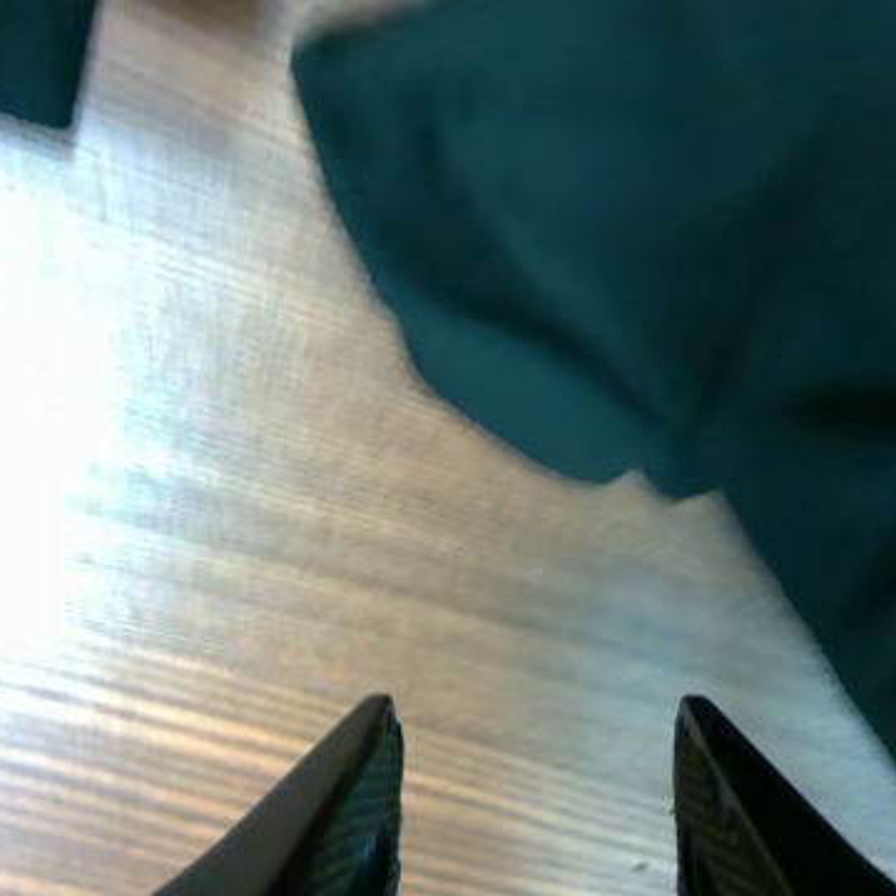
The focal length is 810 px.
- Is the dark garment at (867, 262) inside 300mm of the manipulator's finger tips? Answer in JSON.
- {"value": true}
